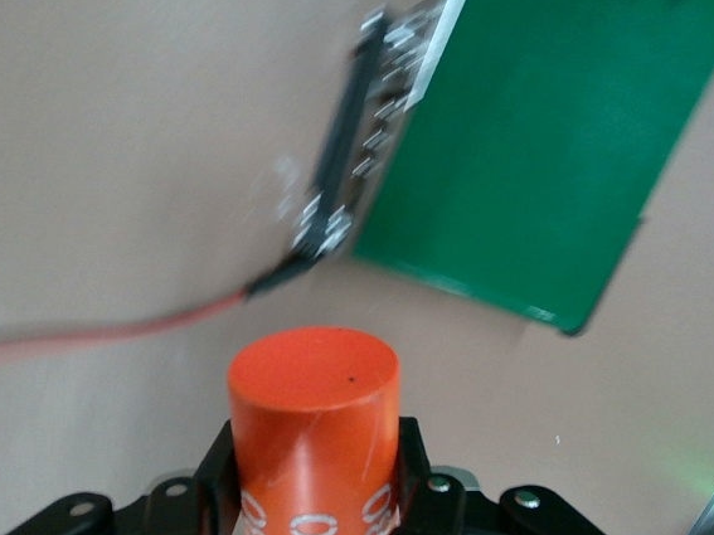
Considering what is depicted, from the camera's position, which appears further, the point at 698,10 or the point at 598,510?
the point at 598,510

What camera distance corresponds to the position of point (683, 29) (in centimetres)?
24.1

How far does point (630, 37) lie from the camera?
237 mm

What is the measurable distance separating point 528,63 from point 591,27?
0.036 metres

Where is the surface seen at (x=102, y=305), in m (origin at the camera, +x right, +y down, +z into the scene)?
(-0.149, 0.022, 0.283)

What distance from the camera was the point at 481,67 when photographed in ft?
0.744

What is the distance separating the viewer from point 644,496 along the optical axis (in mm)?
450

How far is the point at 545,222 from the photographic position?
0.850ft

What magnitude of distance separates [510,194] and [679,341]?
0.861ft

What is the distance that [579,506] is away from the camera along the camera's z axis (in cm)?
43.3

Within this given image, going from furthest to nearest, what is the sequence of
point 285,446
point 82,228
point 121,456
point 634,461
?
point 634,461 → point 121,456 → point 82,228 → point 285,446

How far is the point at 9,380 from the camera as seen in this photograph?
0.283 meters

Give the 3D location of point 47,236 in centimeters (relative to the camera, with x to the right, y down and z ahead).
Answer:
(-17.1, -1.7, 26.5)

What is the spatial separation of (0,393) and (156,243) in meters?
0.129

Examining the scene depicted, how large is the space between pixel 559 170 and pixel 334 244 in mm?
123

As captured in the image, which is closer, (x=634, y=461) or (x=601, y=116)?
(x=601, y=116)

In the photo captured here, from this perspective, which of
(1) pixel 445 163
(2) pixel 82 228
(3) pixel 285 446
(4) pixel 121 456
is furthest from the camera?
(4) pixel 121 456

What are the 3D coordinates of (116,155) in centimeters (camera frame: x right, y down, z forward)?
(-13.1, -6.1, 26.1)

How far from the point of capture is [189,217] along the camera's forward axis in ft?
0.919

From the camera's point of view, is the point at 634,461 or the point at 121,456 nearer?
the point at 121,456

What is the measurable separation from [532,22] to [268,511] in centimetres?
22.9

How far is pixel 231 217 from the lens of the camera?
28.6 centimetres

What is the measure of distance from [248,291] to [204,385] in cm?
7.0
